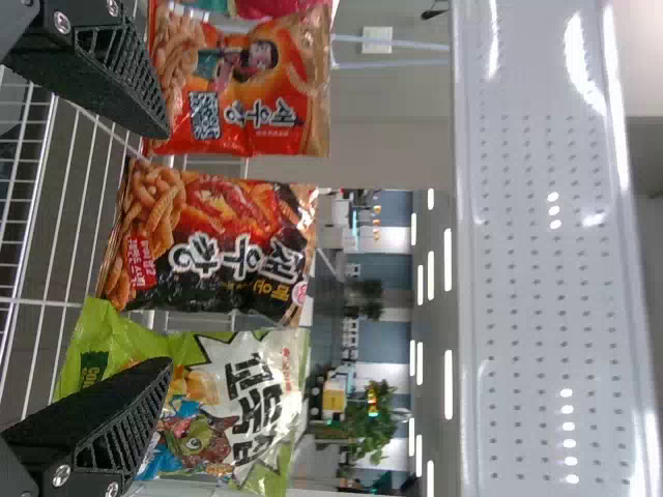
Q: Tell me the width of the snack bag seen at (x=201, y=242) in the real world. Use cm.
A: roughly 13.8cm
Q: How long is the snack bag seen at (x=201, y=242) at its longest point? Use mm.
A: roughly 194mm
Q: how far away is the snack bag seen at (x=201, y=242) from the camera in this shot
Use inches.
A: roughly 15.4in
